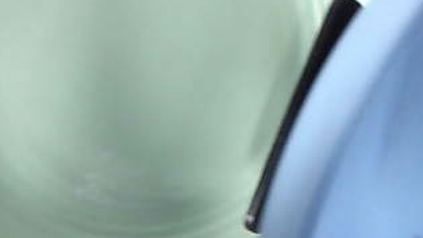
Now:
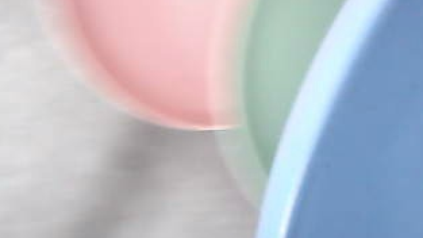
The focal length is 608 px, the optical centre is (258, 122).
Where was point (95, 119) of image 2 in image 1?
out of view
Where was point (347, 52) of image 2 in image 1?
moved
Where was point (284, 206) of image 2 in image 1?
moved
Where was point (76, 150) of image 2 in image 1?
out of view
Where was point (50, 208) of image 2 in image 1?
out of view
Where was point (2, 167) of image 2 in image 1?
out of view
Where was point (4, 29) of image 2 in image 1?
out of view
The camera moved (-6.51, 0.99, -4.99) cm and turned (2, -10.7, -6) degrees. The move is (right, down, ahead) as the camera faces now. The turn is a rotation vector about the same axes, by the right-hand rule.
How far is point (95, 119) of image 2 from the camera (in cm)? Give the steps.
Match in image 1: out of view, so can't triangulate
Depth by eye ~ 60.0 cm
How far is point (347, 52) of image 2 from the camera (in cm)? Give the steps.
Match in image 1: it moved, so can't triangulate
Depth by eye ~ 9.2 cm
